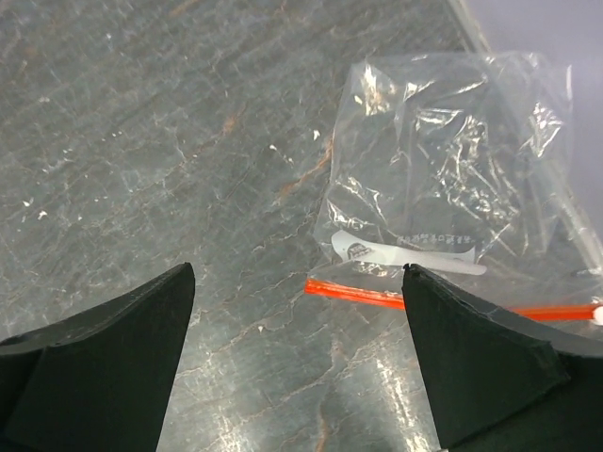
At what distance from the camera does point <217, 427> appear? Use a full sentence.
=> The depth of point <217, 427> is 34.1 cm.
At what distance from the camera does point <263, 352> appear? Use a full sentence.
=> The depth of point <263, 352> is 35.0 cm.
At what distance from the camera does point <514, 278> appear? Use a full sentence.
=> The depth of point <514, 278> is 33.8 cm.
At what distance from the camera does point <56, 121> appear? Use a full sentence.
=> The depth of point <56, 121> is 42.6 cm.
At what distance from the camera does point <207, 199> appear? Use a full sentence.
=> The depth of point <207, 199> is 38.7 cm.
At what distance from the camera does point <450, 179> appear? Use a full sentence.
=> The depth of point <450, 179> is 36.3 cm.
